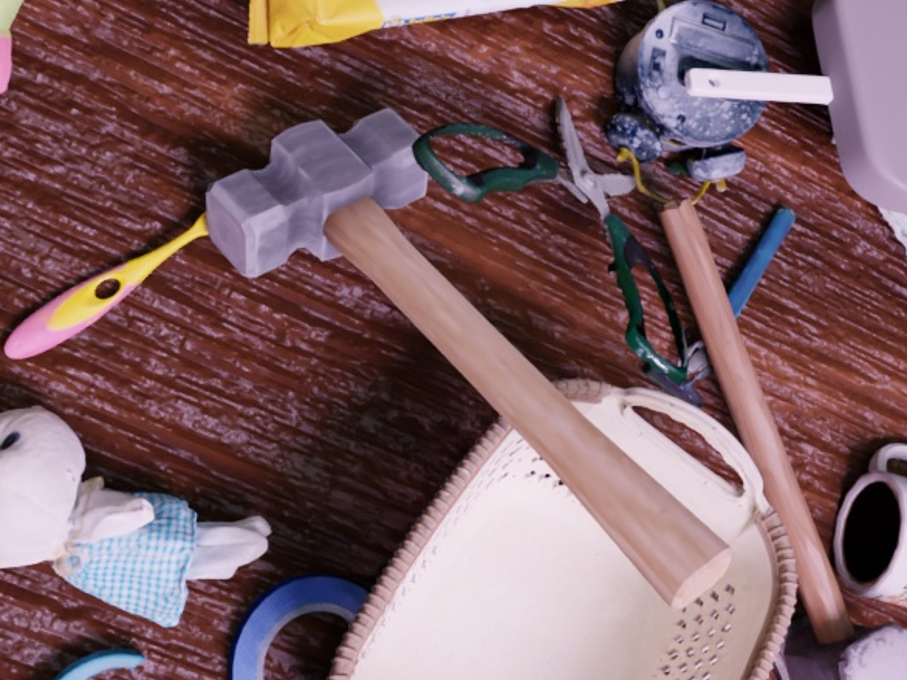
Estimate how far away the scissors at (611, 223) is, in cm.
77.4
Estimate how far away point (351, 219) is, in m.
0.674
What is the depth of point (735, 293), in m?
0.859
